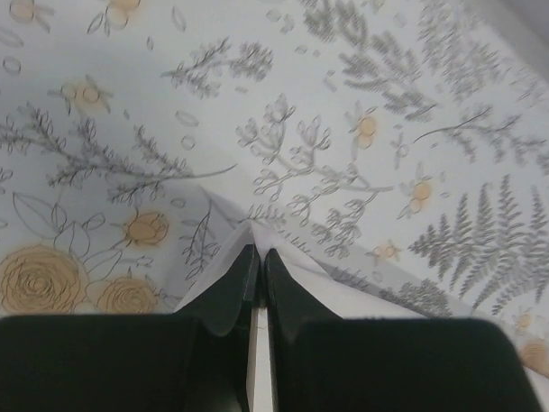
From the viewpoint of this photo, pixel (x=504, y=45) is 22.8 cm away.
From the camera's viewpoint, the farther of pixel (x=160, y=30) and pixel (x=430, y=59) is pixel (x=430, y=59).
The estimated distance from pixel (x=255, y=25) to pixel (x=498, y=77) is 16.3 cm.
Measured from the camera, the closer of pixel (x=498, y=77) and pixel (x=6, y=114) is pixel (x=6, y=114).
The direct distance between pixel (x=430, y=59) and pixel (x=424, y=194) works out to 8.1 cm.
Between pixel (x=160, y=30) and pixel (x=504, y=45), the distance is 21.0 cm.
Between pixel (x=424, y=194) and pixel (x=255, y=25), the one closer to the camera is pixel (x=255, y=25).
